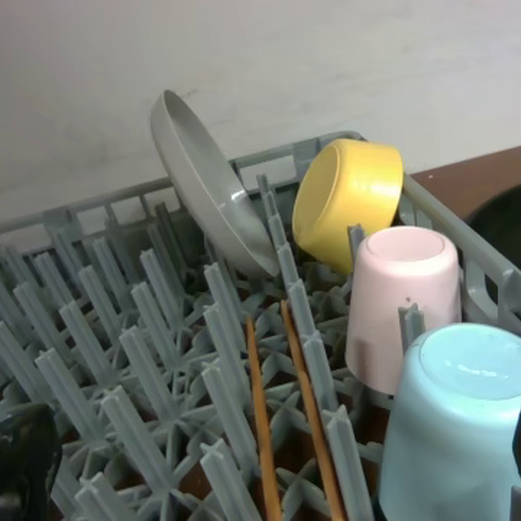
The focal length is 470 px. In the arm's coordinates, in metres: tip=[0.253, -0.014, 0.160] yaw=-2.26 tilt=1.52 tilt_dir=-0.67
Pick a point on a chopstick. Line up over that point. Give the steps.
Chopstick: pixel (265, 446)
Where the gripper would land: below the picture
Offset right in the picture ≈ -0.047 m
Offset up in the picture ≈ 0.120 m
Picture right, in the arm's axes = (cos(yaw), sin(yaw)) = (cos(-2.26), sin(-2.26)) = (-0.636, -0.772)
Picture up, in the arm's axes = (-sin(yaw), cos(yaw)) = (0.772, -0.636)
Move = offset right * picture right + offset up * picture up = -0.047 * (-0.636, -0.772) + 0.120 * (0.772, -0.636) = (0.123, -0.040) m
Target = tip + move = (0.253, -0.014) + (0.123, -0.040) = (0.376, -0.054) m
Length of the move = sqrt(0.123^2 + (-0.040)^2) = 0.129 m
Lined up to begin with (within 0.02 m)? 0.129 >= 0.02, so no
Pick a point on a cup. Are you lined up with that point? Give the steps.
Cup: pixel (473, 371)
Where the gripper would land: below the picture
Offset right in the picture ≈ 0.059 m
Offset up in the picture ≈ 0.070 m
Picture right, in the arm's axes = (cos(yaw), sin(yaw)) = (cos(-2.26), sin(-2.26)) = (-0.636, -0.772)
Picture up, in the arm's axes = (-sin(yaw), cos(yaw)) = (0.772, -0.636)
Move = offset right * picture right + offset up * picture up = 0.059 * (-0.636, -0.772) + 0.070 * (0.772, -0.636) = (0.017, -0.090) m
Target = tip + move = (0.253, -0.014) + (0.017, -0.090) = (0.270, -0.104) m
Length of the move = sqrt(0.017^2 + (-0.090)^2) = 0.092 m
Lined up (within 0.02 m)? 0.092 >= 0.02, so no
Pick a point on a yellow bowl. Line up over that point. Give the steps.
Yellow bowl: pixel (349, 194)
Where the gripper would land: below the picture
Offset right in the picture ≈ 0.031 m
Offset up in the picture ≈ 0.267 m
Picture right, in the arm's axes = (cos(yaw), sin(yaw)) = (cos(-2.26), sin(-2.26)) = (-0.636, -0.772)
Picture up, in the arm's axes = (-sin(yaw), cos(yaw)) = (0.772, -0.636)
Move = offset right * picture right + offset up * picture up = 0.031 * (-0.636, -0.772) + 0.267 * (0.772, -0.636) = (0.186, -0.194) m
Target = tip + move = (0.253, -0.014) + (0.186, -0.194) = (0.439, -0.208) m
Length of the move = sqrt(0.186^2 + (-0.194)^2) = 0.269 m
Lined up to begin with (within 0.02 m)? 0.269 >= 0.02, so no
